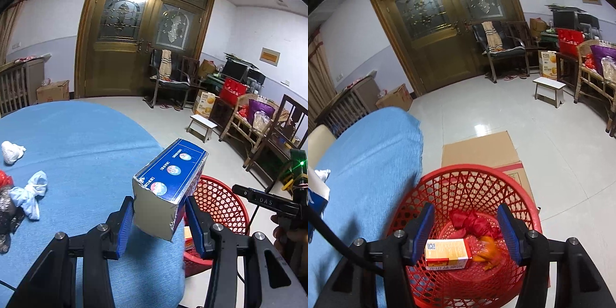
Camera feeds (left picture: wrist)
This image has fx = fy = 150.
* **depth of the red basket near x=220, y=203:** 36.3 centimetres
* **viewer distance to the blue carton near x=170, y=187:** 10.0 centimetres
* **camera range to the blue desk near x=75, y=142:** 32.4 centimetres
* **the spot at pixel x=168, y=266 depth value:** 15.4 centimetres
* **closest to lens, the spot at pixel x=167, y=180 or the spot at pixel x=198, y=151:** the spot at pixel x=167, y=180
